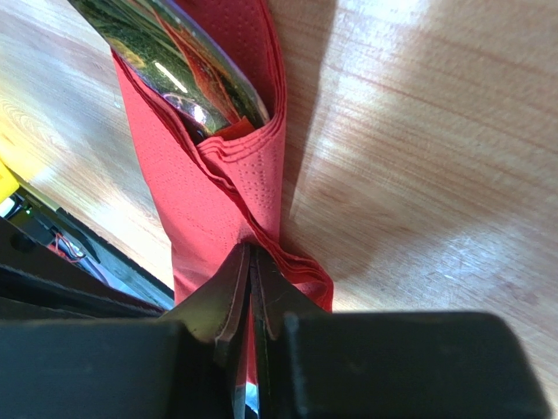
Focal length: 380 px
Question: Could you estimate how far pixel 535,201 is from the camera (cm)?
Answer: 6.6

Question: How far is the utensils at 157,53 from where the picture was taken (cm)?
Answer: 8.7

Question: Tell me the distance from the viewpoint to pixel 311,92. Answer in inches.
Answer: 3.0

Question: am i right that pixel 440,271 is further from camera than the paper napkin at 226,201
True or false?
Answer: false

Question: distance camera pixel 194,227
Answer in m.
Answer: 0.145

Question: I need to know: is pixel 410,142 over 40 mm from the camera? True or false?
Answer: true

